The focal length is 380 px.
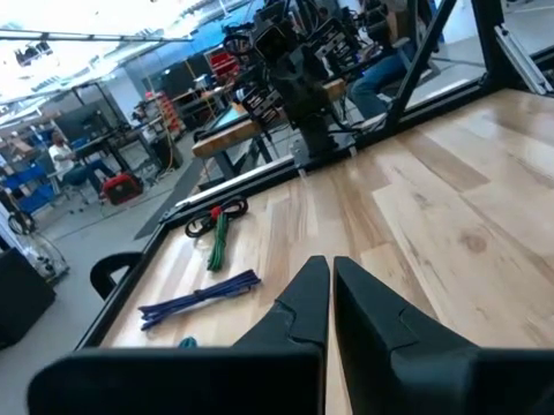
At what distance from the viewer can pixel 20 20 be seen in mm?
4590

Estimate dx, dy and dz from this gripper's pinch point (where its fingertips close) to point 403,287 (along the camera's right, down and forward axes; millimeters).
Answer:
(100, 55, 232)

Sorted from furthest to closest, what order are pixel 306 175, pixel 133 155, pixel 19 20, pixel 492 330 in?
pixel 133 155 > pixel 19 20 > pixel 306 175 > pixel 492 330

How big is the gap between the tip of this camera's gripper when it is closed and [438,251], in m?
0.290

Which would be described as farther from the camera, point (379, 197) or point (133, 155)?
point (133, 155)

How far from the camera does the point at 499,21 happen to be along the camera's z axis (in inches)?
24.24

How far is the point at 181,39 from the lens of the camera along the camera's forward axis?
200.86 inches

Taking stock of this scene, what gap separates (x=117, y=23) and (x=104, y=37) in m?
0.241

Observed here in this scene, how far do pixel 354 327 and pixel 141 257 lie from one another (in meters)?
0.650

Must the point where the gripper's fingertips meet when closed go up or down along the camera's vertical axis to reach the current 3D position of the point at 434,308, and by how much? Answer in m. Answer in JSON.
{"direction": "down", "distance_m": 0.065}

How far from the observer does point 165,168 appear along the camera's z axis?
567.6 centimetres

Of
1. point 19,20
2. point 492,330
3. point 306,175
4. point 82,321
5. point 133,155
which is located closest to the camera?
point 492,330

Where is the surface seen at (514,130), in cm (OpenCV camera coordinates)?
(33.7, -10.9, 50.4)

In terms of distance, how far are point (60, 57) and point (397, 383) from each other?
5958mm

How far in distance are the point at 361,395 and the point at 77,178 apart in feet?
20.048

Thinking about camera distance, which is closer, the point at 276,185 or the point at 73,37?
the point at 276,185

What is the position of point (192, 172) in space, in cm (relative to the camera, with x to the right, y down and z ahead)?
(-111.6, -46.8, 507.8)

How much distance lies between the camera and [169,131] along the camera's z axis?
547.3cm

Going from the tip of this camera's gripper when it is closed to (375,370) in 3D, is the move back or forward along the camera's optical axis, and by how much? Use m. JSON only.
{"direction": "back", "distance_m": 0.045}

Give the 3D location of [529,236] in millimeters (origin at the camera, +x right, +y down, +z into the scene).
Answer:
(229, 27, 321)

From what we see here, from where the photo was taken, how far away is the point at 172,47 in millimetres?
5147

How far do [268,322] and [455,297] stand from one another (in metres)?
0.284

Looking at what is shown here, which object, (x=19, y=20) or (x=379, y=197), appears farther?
(x=19, y=20)

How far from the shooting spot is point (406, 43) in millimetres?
1659

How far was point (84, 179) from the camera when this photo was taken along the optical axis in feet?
18.085

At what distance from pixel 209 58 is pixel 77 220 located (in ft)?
9.621

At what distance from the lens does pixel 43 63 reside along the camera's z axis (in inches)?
194.71
